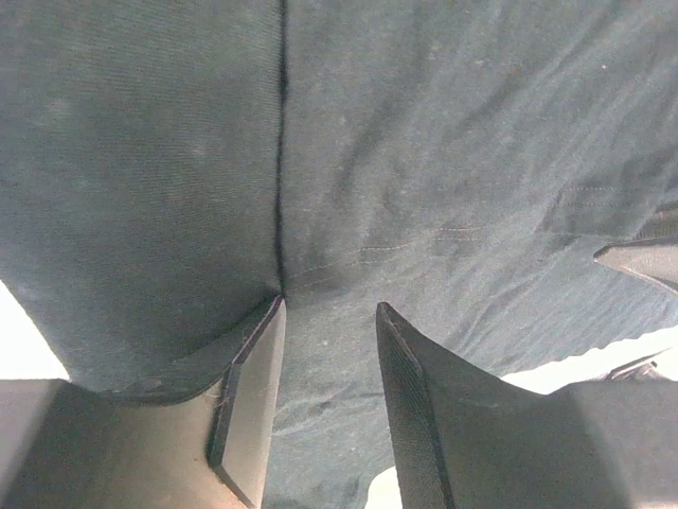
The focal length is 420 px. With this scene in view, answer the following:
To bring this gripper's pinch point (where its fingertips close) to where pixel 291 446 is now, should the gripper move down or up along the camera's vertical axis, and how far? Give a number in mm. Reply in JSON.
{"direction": "down", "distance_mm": 96}

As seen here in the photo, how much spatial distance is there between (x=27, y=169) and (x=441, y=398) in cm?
8.4

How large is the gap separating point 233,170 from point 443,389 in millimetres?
68

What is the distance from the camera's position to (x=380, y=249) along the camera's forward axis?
5.91 inches

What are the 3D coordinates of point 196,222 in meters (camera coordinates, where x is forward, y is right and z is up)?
(0.103, -0.033, 0.009)

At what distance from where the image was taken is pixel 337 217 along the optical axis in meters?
0.133

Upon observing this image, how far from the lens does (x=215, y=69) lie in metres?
0.084

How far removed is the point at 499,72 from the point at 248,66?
0.259ft

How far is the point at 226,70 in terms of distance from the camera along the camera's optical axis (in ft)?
0.281

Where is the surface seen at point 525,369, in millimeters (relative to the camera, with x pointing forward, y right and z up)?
(363, 172, -98)

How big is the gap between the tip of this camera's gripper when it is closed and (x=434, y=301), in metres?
0.073

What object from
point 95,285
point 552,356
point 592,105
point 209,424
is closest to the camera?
point 209,424

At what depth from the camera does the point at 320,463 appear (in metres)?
0.291

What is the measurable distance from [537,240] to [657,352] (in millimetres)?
584

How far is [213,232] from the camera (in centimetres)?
10.8

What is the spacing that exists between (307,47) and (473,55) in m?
0.052

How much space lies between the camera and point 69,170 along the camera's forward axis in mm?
79

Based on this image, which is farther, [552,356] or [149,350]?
[552,356]

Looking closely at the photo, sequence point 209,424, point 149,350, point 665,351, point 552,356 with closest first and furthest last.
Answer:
point 209,424 → point 149,350 → point 552,356 → point 665,351

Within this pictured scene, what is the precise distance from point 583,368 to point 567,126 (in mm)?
413

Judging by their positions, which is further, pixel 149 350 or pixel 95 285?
pixel 149 350

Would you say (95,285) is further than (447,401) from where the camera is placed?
Yes

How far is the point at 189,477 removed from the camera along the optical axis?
61 mm

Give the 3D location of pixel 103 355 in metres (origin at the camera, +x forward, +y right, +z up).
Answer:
(0.112, -0.062, -0.026)

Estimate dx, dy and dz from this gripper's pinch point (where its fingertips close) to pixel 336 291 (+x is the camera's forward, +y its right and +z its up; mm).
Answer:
(8, 4, 6)

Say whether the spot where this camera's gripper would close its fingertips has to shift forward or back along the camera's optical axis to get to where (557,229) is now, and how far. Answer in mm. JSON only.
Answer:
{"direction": "forward", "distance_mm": 53}

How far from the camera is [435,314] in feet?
0.687
